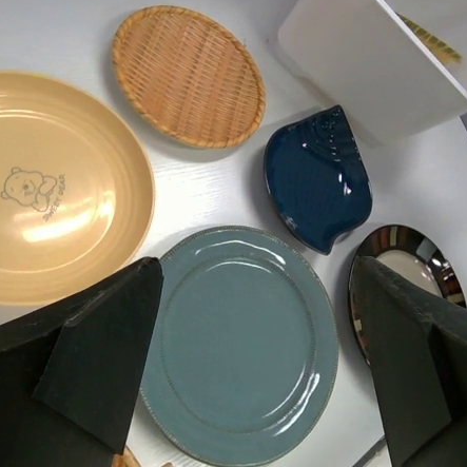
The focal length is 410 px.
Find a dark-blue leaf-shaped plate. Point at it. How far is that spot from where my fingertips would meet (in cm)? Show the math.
Where the fingertips would meet: pixel (255, 265), depth ≈ 14.9 cm
Dark-blue leaf-shaped plate: pixel (314, 169), depth ≈ 51.0 cm
Ahead = object depth - fingertip depth = 51.0 - 14.9 = 36.1 cm
Right of the fingertips ≈ 5.9 cm
Down from the fingertips ≈ -7.9 cm
Total distance = √(ahead² + right² + down²) = √(36.1² + 5.9² + (-7.9)²) = 37.4 cm
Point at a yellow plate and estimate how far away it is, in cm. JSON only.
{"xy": [42, 179], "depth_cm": 35.0}
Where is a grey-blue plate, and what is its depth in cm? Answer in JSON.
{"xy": [239, 376], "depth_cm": 38.4}
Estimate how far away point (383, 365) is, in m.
0.114
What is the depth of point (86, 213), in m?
0.362
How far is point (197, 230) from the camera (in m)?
0.416
